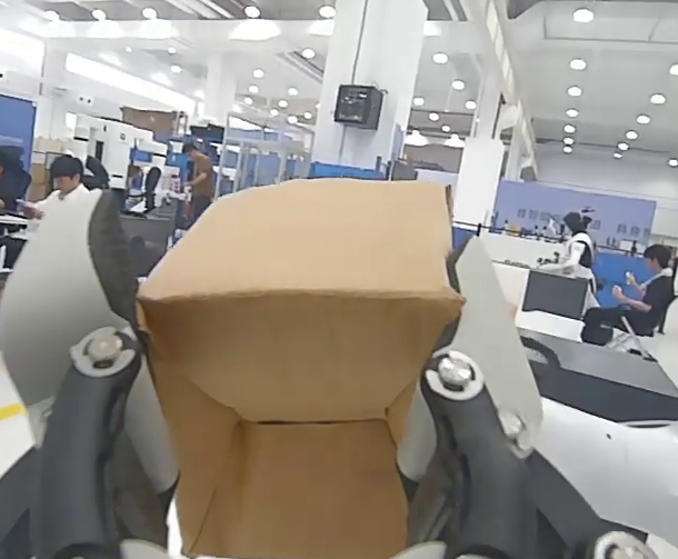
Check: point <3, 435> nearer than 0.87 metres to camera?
no
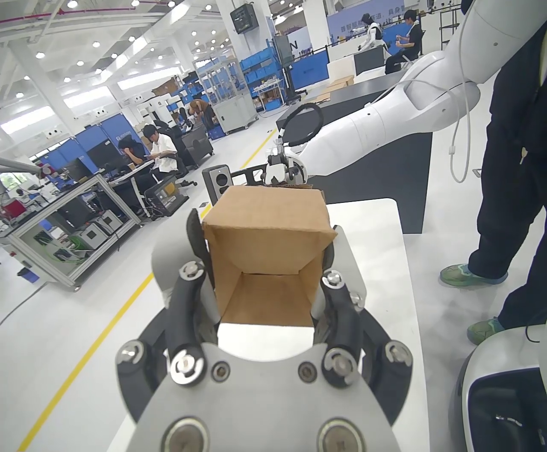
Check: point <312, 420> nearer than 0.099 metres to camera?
yes
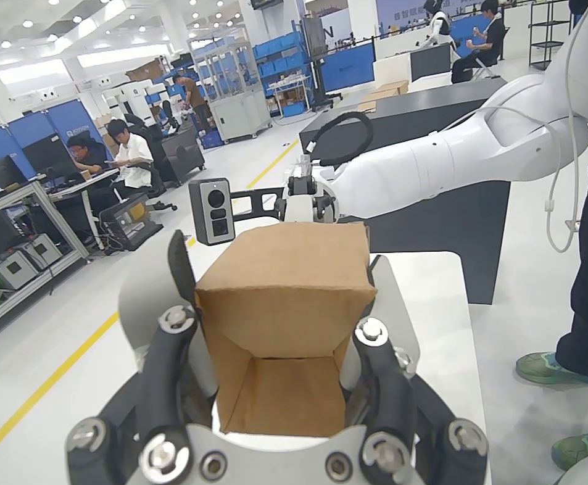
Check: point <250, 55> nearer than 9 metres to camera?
yes
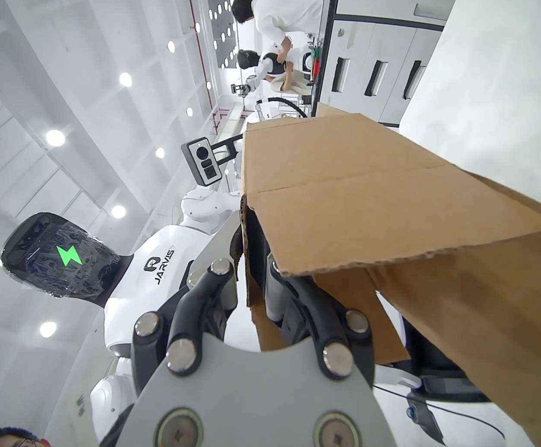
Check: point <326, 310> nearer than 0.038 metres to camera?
no
